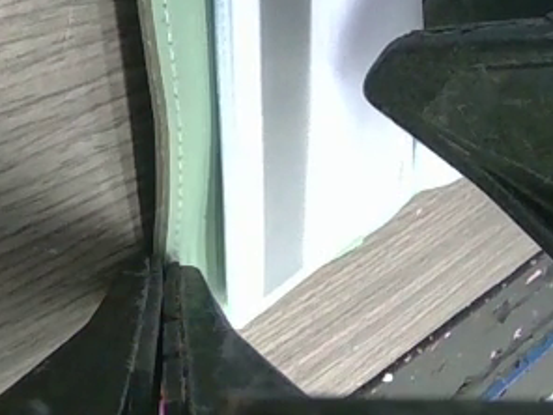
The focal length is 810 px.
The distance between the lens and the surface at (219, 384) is 3.4 in.
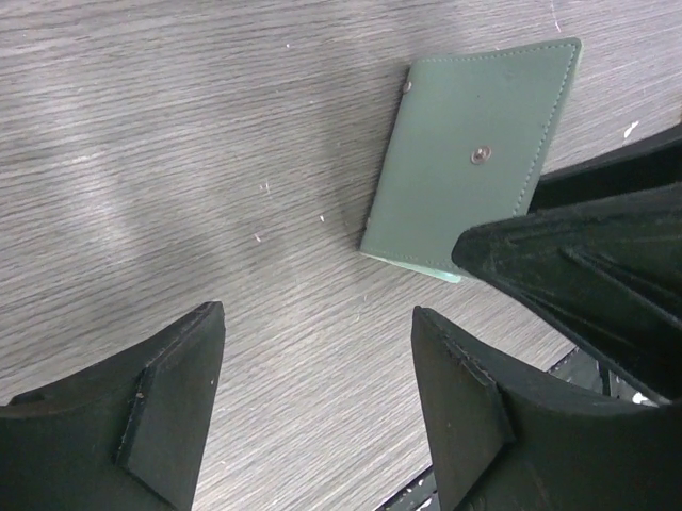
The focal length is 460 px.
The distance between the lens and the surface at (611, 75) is 14.3 in.
